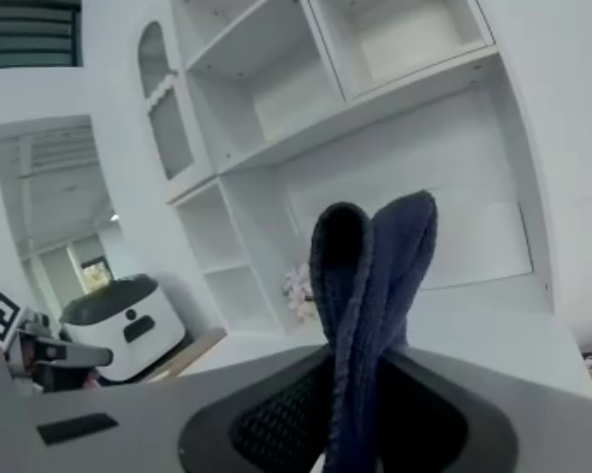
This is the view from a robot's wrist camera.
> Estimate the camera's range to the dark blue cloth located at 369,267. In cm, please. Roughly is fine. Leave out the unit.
8
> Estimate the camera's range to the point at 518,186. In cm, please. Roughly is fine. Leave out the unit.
45
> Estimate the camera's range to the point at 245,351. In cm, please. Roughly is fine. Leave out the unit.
78
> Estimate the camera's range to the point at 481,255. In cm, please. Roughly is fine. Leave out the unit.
57
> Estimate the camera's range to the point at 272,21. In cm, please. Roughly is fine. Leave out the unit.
54
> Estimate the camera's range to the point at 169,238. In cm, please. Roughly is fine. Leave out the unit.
144
